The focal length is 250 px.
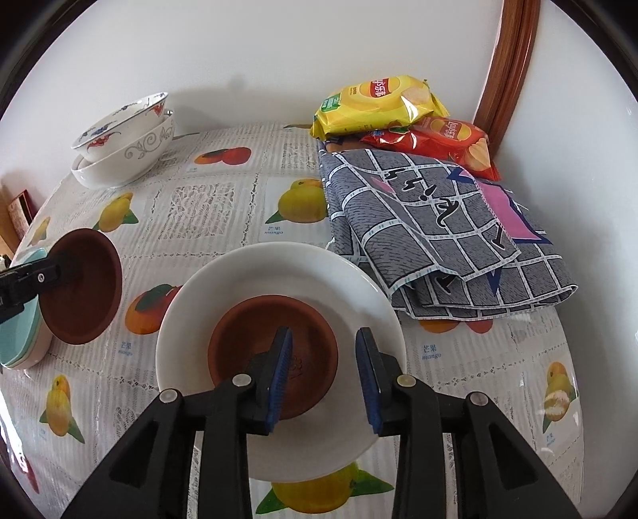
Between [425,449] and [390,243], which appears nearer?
[425,449]

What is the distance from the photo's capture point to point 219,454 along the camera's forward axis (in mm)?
45

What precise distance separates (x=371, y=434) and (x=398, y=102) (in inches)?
13.08

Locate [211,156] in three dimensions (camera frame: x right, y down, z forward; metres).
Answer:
(-0.160, -0.166, 0.297)

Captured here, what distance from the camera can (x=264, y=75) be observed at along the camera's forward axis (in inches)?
12.14

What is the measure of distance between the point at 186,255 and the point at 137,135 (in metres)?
0.21

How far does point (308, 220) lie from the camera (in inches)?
9.23

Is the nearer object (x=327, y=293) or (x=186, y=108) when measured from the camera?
(x=327, y=293)

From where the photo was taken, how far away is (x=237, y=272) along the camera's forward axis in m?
0.13

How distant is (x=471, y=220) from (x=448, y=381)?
0.16m

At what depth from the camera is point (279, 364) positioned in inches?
3.39

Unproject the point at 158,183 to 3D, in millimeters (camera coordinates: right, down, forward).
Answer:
(-216, -116, 253)

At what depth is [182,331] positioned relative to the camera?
0.359ft

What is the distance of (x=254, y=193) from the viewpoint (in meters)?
0.25

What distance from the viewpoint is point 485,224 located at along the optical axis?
209mm

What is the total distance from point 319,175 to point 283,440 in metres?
0.27

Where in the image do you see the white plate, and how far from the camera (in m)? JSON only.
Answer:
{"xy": [191, 319], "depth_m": 0.115}

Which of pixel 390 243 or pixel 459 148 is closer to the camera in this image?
pixel 390 243
